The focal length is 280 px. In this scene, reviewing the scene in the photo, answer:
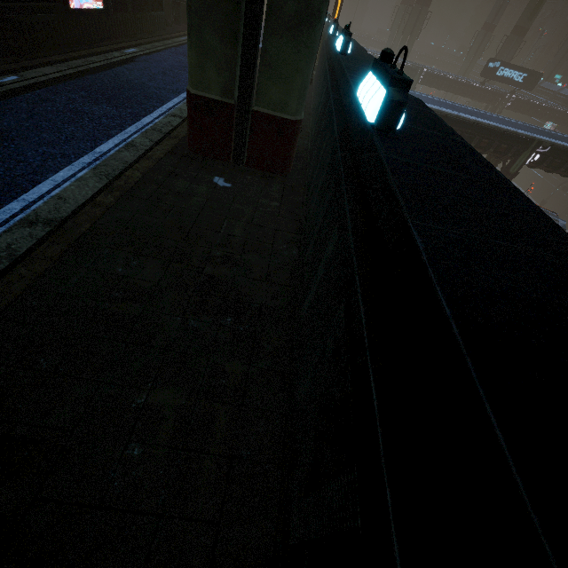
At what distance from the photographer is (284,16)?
14.4 feet

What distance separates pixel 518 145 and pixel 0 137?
25377 millimetres

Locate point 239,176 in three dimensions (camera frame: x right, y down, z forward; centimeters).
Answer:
(-90, -217, 571)

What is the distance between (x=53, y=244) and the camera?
345cm

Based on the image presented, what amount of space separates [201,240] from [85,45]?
11129 millimetres

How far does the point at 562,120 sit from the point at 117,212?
62531 millimetres

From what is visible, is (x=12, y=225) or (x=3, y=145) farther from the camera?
(x=3, y=145)

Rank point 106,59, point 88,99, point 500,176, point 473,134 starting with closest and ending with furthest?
point 500,176 → point 88,99 → point 106,59 → point 473,134

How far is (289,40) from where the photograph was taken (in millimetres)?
4566

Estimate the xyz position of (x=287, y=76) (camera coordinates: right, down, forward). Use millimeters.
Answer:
(54, -3577, 4902)

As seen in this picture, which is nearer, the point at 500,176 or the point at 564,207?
the point at 500,176

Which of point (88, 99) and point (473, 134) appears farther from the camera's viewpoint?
point (473, 134)

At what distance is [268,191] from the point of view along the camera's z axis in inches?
218

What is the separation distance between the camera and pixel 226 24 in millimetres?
4500

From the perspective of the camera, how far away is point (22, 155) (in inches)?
182

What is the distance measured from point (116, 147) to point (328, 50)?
9.22 meters

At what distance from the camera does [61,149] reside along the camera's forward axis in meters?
5.00

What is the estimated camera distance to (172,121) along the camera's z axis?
22.9ft

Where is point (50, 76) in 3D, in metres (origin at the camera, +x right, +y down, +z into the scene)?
(-5.99, -5.31, 7.28)

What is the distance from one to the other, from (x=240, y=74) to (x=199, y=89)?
84 centimetres

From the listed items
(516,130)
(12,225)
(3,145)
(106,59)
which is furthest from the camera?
(516,130)

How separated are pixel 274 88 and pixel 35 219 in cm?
426

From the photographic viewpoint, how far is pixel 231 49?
4711mm
